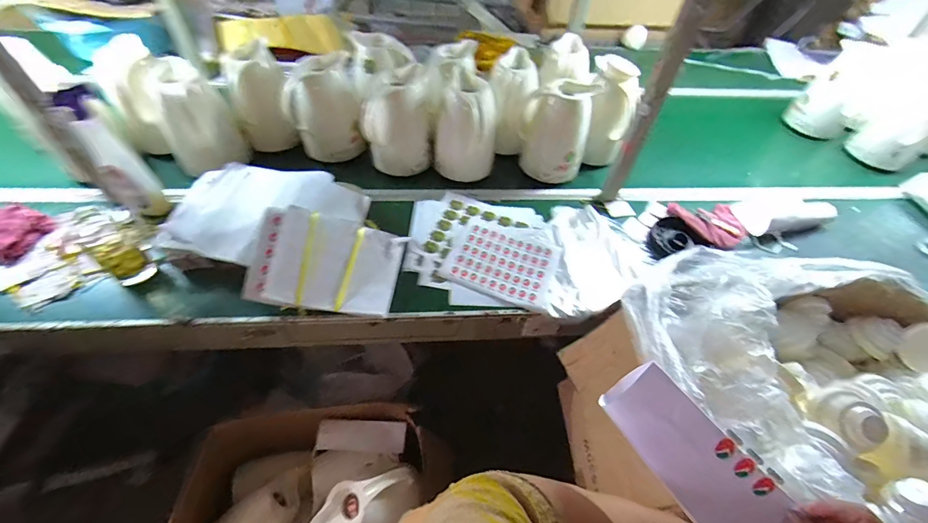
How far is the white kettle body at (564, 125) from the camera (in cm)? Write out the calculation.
Opposite edges: (568, 78), (541, 182)
Real size: about 27.8 cm
Apparent size = sqrt((568 - 541)^2 + (182 - 78)^2) = 107 px
Focal length: about 390 px
Depth = focal length * real size / apparent size = 390 * 27.8 / 107 = 101.3 cm
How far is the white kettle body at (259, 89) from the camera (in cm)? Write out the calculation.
Opposite edges: (246, 43), (276, 152)
Real size: about 29.8 cm
Apparent size = sqrt((276 - 246)^2 + (152 - 43)^2) = 113 px
Depth = focal length * real size / apparent size = 390 * 29.8 / 113 = 102.8 cm
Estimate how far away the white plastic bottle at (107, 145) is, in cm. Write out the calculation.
Opposite edges: (62, 93), (162, 216)
Real size: about 32.2 cm
Apparent size = sqrt((162 - 62)^2 + (216 - 93)^2) = 159 px
Depth = focal length * real size / apparent size = 390 * 32.2 / 159 = 79.0 cm
